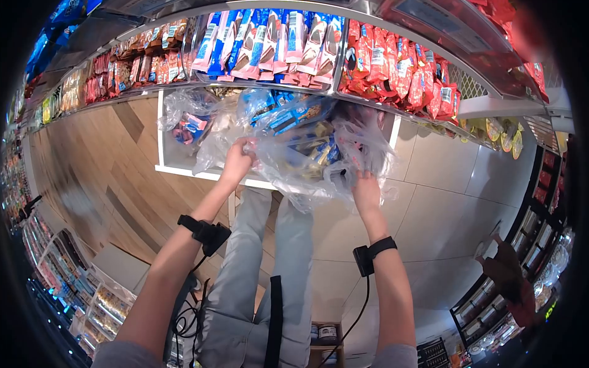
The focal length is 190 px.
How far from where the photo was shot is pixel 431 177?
37.89 inches

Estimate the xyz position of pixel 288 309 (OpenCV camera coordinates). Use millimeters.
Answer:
(-14, 323, 412)

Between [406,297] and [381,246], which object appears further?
[381,246]

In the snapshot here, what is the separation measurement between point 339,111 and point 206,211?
50.0 centimetres

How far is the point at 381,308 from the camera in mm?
265

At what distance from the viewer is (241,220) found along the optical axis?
0.628 m

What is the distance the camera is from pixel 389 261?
308 millimetres

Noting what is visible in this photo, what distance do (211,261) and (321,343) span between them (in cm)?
140.0

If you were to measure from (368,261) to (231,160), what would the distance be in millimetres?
346

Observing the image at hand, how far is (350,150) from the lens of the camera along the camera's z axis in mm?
526

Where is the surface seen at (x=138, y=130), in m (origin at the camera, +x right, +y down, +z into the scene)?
(-0.983, -0.343, 0.866)

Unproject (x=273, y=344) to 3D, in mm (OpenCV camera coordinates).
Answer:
(-48, 387, 337)

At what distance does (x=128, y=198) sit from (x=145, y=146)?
55.3cm

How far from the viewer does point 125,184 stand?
1.022 meters

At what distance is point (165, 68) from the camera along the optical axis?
284mm

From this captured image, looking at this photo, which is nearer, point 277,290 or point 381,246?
point 381,246

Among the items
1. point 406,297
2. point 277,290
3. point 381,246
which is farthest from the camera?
point 277,290

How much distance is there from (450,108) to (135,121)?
1.448 meters

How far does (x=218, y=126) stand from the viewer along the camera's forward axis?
0.591 m

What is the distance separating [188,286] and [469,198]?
7.722 ft

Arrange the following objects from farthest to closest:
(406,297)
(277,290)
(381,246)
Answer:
(277,290)
(381,246)
(406,297)

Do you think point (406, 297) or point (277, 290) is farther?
point (277, 290)

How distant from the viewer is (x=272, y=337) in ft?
1.148
